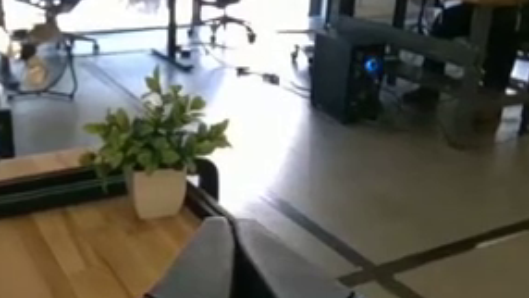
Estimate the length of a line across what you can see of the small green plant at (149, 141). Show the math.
Real size ≈ 14.4 cm
Endpoints: (113, 171), (203, 98)
Size in the image = √((203 − 113)² + (171 − 98)²) = 116 px
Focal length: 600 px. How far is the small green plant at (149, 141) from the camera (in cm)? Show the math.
Distance from the camera = focal length × real size / size in the image = 600 × 14.4 / 116 = 74.5 cm
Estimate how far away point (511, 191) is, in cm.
285.2
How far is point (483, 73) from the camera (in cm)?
331.0
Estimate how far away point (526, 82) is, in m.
3.47
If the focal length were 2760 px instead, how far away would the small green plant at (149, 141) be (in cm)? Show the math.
Distance from the camera = focal length × real size / size in the image = 2760 × 14.4 / 116 = 342.6 cm
